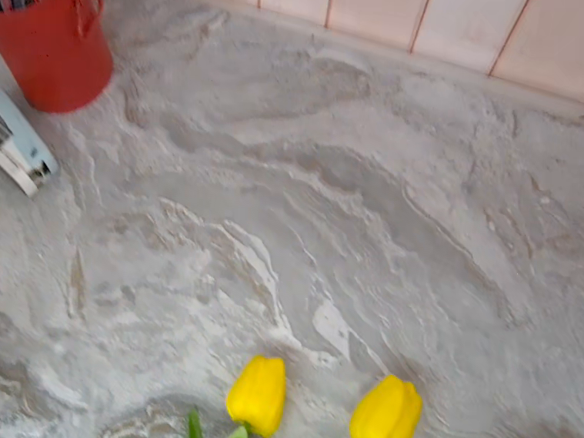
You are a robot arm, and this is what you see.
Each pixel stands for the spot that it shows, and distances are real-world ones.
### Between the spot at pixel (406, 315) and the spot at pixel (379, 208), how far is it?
Around 7.5 centimeters

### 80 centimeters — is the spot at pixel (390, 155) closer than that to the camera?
Yep

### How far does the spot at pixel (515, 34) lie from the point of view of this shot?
Around 44.3 centimeters

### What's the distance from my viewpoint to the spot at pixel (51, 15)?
Around 35.1 centimeters

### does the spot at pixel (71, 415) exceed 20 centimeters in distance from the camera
Yep

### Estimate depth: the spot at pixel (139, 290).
Around 37.1 centimeters

